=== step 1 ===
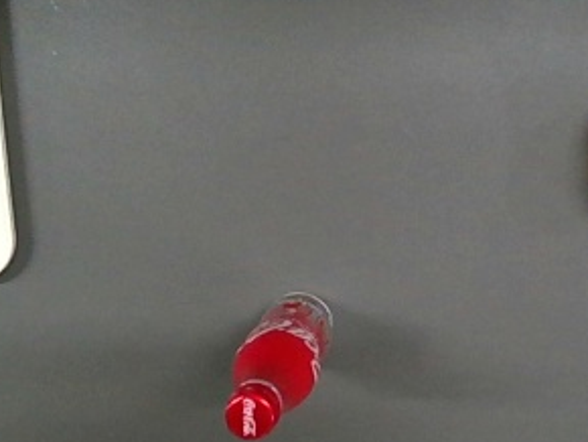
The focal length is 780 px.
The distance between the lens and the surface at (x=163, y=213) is 603 millimetres.
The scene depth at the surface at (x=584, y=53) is 544 millimetres.
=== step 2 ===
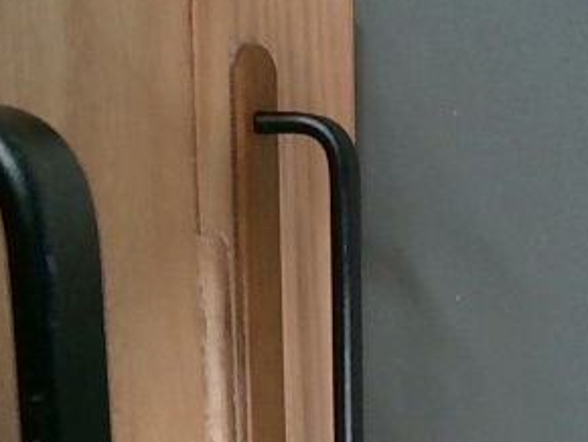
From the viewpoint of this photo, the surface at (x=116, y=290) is 189 millimetres away.
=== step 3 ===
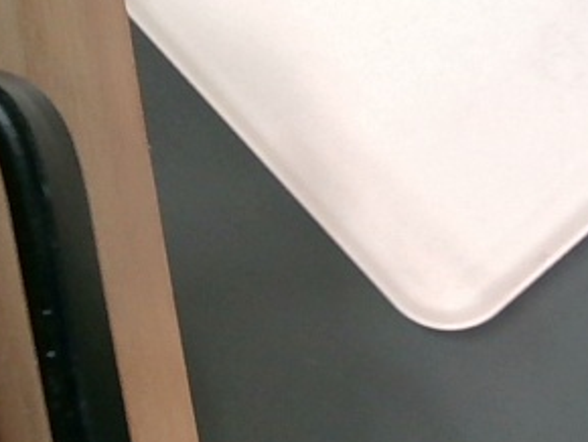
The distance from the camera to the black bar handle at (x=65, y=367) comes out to 122 millimetres.
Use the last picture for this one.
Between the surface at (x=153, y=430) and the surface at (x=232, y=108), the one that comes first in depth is the surface at (x=153, y=430).
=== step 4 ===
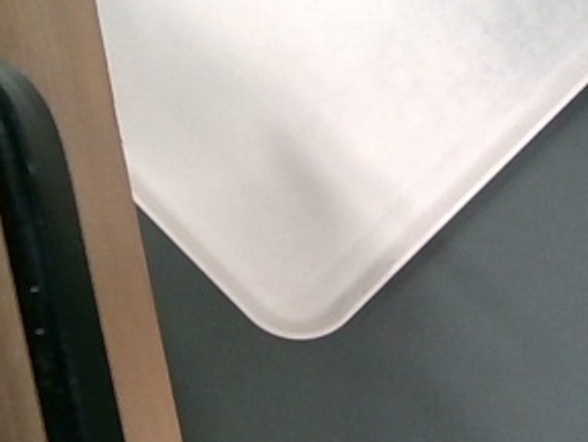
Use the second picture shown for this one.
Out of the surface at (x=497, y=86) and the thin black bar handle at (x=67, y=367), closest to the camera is the thin black bar handle at (x=67, y=367).
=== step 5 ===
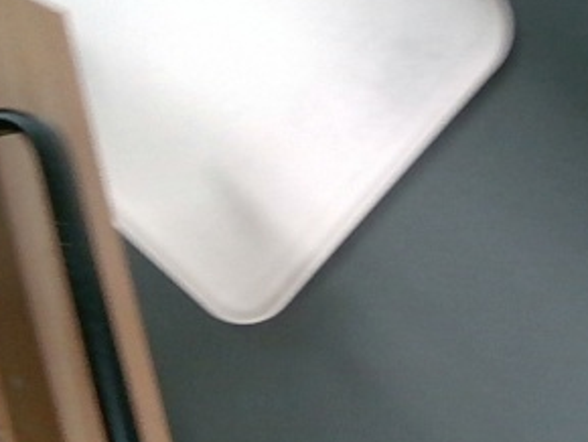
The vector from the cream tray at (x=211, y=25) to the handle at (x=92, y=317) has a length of 339 millimetres.
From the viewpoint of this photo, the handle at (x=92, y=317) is 209 millimetres away.
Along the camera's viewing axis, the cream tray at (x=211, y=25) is 513 millimetres out.
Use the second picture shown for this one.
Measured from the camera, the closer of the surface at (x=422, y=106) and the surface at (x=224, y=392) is the surface at (x=224, y=392).
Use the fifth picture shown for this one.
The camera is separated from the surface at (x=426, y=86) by 484 millimetres.
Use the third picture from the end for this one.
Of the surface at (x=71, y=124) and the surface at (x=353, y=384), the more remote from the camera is the surface at (x=353, y=384).
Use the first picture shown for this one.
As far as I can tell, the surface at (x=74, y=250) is 617 millimetres from the camera.
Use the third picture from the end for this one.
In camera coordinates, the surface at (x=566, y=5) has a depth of 346 millimetres.
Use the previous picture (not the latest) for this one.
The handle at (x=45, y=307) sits 122 millimetres from the camera.
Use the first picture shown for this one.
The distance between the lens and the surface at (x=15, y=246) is 623 millimetres.
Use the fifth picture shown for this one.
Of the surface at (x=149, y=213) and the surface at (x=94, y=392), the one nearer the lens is the surface at (x=94, y=392).
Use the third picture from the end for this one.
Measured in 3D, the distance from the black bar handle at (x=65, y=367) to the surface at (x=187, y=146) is 291 millimetres.
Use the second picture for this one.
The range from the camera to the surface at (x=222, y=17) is 236 millimetres.
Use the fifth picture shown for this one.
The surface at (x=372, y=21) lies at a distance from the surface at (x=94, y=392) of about 345 millimetres.
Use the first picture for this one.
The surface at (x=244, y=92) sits 583 millimetres from the camera.
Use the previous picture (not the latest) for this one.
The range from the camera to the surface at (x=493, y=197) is 359 millimetres.
